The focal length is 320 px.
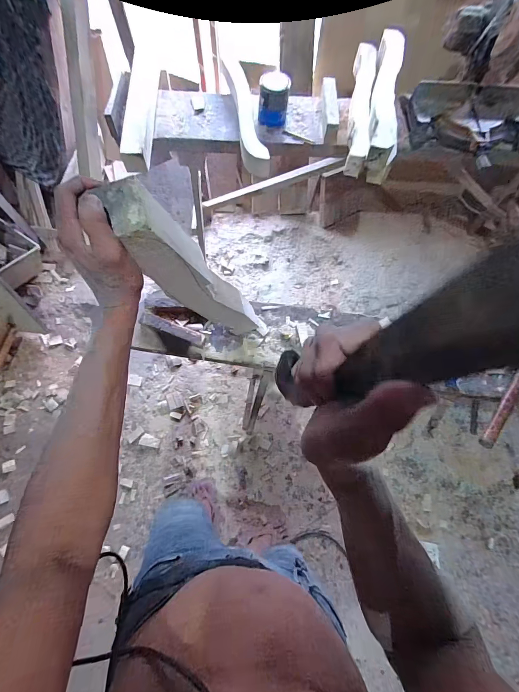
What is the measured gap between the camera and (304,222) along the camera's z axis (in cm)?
196.4

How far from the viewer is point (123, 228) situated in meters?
0.354

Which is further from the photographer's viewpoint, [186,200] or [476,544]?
[186,200]

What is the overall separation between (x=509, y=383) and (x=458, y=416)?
71.2 centimetres

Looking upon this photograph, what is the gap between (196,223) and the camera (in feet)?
4.860

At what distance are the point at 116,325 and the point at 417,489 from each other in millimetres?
1558

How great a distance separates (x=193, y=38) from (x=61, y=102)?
786 mm

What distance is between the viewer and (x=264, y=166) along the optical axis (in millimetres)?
1054

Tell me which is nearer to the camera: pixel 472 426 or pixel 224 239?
pixel 472 426

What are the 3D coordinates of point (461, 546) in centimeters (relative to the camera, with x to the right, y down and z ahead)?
(87.3, 86.9, 137.0)

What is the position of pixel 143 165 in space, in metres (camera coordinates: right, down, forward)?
(-0.386, -0.600, 1.050)

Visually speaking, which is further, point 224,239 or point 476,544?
point 224,239

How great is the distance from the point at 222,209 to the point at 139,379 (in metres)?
1.181

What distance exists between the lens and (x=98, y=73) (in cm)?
163.2

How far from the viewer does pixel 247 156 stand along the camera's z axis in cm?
104.8

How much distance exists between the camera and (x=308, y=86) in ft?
5.094

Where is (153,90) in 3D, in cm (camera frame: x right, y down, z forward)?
(-40.7, -98.5, 121.7)

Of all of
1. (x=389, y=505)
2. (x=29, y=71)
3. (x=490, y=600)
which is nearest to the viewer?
(x=389, y=505)

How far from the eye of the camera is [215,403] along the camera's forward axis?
5.110ft

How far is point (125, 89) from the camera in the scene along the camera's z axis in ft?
3.832

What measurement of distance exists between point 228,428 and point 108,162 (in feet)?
5.374

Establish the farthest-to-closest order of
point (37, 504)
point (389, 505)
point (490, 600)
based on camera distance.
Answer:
point (490, 600) → point (37, 504) → point (389, 505)

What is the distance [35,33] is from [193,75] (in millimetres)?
742
